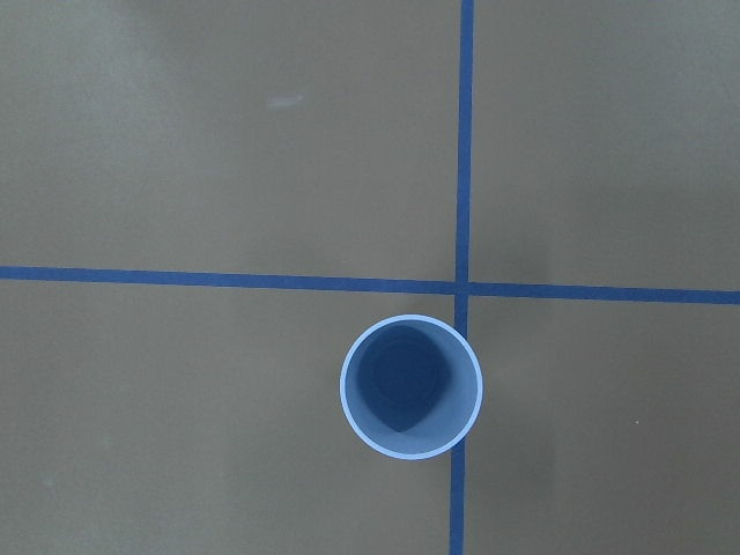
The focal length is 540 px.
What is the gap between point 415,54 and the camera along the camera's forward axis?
0.42m

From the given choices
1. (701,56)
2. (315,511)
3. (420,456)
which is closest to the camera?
(420,456)

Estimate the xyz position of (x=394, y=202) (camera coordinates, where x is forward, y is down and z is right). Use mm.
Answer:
(413, -60, 19)

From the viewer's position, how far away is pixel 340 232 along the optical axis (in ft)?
1.35

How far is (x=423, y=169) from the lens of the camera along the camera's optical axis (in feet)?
1.36

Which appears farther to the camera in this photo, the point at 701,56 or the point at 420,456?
the point at 701,56

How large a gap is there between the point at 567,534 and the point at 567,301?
170 mm

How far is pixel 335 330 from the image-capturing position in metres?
0.41

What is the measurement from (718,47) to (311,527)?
19.05 inches

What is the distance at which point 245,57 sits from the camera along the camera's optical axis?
0.42 m

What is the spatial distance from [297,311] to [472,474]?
0.579 ft

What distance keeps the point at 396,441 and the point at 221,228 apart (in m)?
0.21

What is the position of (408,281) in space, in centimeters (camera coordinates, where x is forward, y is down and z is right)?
(40.8, 0.1, 2.9)

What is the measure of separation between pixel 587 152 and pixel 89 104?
392 mm

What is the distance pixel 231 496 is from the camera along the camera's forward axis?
396 millimetres

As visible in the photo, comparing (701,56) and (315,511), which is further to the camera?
(701,56)

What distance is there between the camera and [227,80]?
424 millimetres

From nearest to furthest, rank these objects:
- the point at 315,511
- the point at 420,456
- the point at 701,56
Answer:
the point at 420,456, the point at 315,511, the point at 701,56

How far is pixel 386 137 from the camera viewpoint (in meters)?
0.42

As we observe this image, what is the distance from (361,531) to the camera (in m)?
0.39

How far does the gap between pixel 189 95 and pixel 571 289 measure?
1.089ft

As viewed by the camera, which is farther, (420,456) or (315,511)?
(315,511)

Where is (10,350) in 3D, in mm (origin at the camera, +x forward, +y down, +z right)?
(408, 54, -274)
